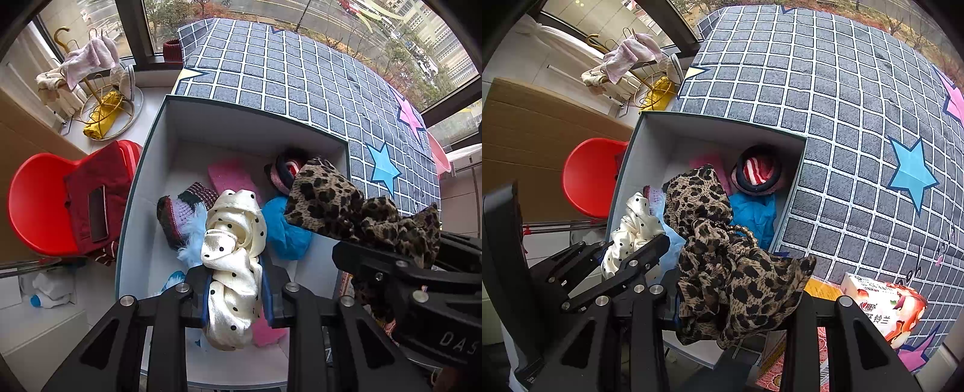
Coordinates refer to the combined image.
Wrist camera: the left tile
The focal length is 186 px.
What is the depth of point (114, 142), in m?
0.473
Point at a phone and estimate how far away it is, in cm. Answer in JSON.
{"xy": [98, 214], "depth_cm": 44.0}
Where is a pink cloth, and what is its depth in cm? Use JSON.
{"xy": [231, 178], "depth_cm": 23.6}
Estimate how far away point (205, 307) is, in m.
0.070
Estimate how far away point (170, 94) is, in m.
0.153
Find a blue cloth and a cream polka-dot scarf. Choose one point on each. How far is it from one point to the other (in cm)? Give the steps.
Blue cloth: pixel (283, 229), depth ≈ 20.5 cm
Cream polka-dot scarf: pixel (233, 256), depth ≈ 9.1 cm
Offset in the image plane ≈ 5.4 cm
Depth offset = 20.5 - 9.1 = 11.4 cm
Straight-line distance = √(offset in the image plane² + depth offset²) = √(5.4² + 11.4²) = 12.6 cm
